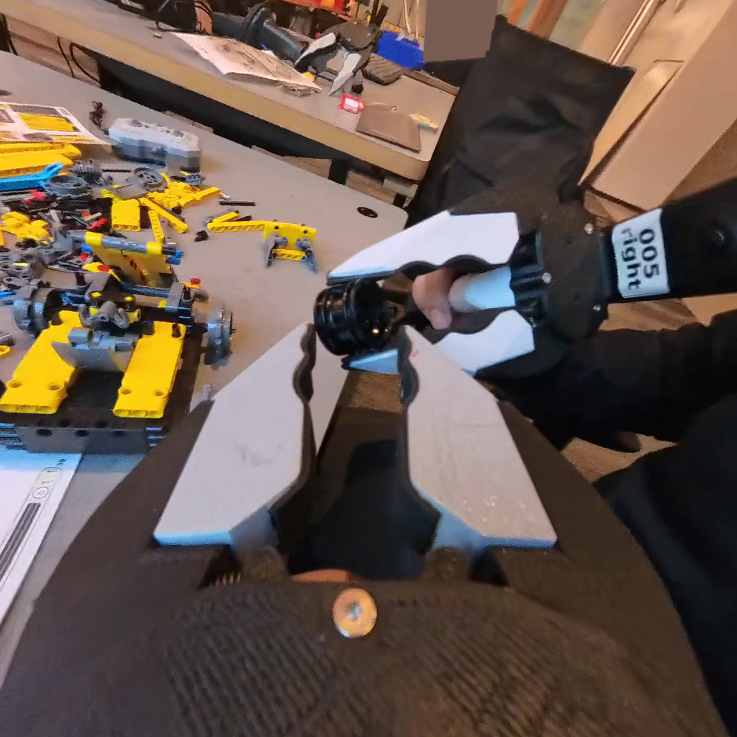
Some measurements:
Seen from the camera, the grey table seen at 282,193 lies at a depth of 52.6 centimeters.
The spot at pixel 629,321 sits 240.2 centimeters from the camera.
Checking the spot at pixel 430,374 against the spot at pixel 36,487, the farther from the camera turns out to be the spot at pixel 36,487.
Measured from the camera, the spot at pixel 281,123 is 57.9 centimeters away.
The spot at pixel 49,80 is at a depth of 56.0 centimeters.
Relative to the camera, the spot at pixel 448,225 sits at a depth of 16.3 centimeters.
